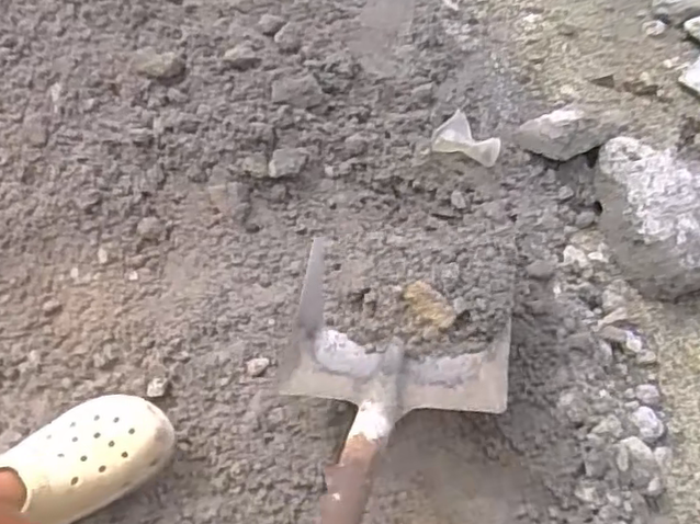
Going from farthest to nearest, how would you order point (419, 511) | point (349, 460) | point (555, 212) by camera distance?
point (555, 212), point (419, 511), point (349, 460)

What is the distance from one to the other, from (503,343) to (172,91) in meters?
0.598

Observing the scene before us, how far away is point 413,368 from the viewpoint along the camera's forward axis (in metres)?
0.712

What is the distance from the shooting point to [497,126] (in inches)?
40.41

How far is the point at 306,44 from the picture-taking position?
3.445 feet

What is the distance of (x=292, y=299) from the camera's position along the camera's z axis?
874mm

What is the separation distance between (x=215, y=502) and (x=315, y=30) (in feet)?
2.317

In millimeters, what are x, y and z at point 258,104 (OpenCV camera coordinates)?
(-128, -219, 972)

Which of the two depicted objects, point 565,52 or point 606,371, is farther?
point 565,52

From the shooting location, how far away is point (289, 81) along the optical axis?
0.994 m

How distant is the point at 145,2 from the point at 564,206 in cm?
70.2

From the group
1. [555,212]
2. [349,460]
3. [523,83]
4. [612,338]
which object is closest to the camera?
[349,460]

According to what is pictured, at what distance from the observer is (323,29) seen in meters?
1.092

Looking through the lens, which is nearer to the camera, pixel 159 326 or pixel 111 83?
pixel 159 326

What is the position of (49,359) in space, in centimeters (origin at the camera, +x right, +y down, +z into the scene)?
(-35.7, 11.5, 82.9)

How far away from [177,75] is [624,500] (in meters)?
0.800

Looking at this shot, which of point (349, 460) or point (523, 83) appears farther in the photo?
point (523, 83)

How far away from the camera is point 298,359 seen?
75.9 centimetres

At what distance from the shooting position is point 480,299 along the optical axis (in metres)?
0.717

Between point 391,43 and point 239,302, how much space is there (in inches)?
20.47

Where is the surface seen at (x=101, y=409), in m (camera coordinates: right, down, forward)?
(-0.259, 0.154, 0.728)

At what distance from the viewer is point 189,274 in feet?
2.919

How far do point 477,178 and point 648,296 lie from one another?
0.270 meters
